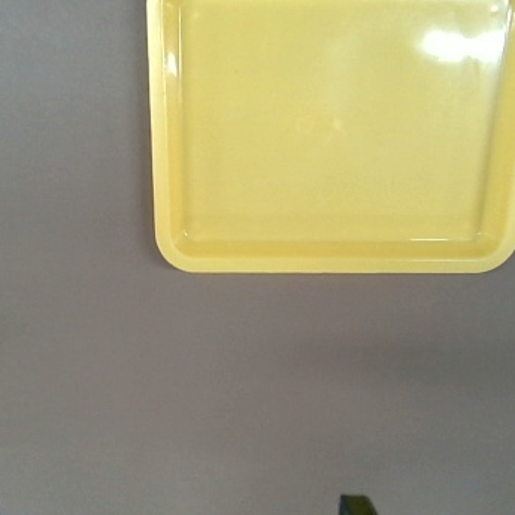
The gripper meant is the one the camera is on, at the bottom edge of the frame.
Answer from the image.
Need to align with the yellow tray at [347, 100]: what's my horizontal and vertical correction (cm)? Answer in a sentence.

In the wrist camera view, aligning the jaws with the yellow tray takes a move of 13.5 cm to the right and 19.3 cm up.

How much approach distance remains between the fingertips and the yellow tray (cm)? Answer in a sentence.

The fingertips would draw even with the yellow tray after a forward move of 37.6 cm.

